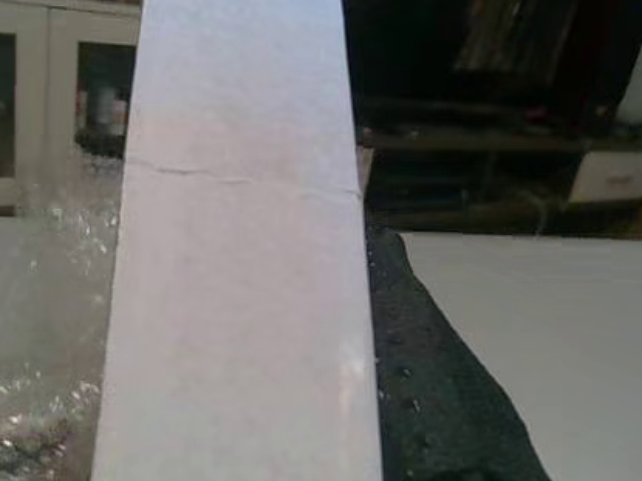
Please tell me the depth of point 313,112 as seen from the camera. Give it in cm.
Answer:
I'd say 6.3 cm.
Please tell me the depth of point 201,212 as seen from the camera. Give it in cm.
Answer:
I'd say 5.9 cm.
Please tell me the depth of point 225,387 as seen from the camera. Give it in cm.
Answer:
I'd say 6.4 cm.
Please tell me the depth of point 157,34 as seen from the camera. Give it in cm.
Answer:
I'd say 6.3 cm.
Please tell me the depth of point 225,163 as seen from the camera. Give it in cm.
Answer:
I'd say 6.0 cm.
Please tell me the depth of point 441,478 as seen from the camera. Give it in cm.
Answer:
I'd say 6.5 cm.
